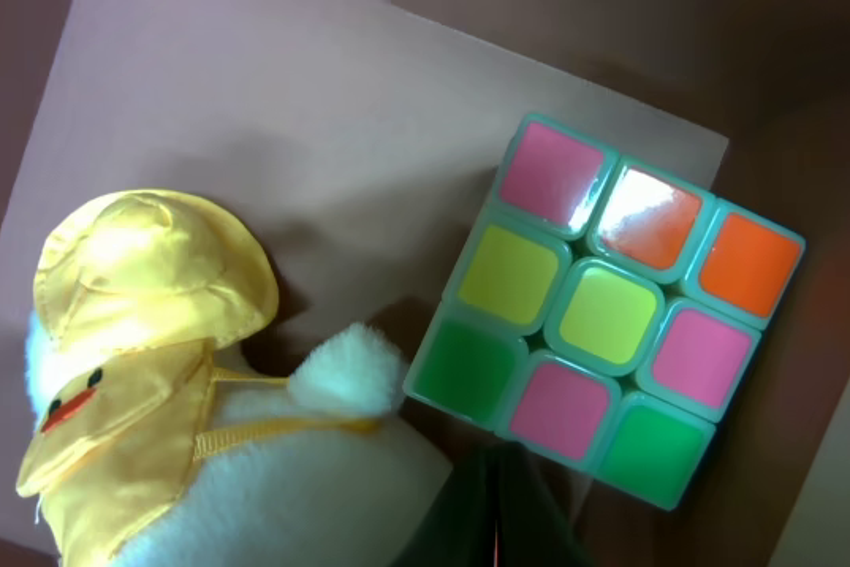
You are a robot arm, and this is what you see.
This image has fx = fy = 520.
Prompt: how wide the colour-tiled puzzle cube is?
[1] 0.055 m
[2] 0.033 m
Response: 1

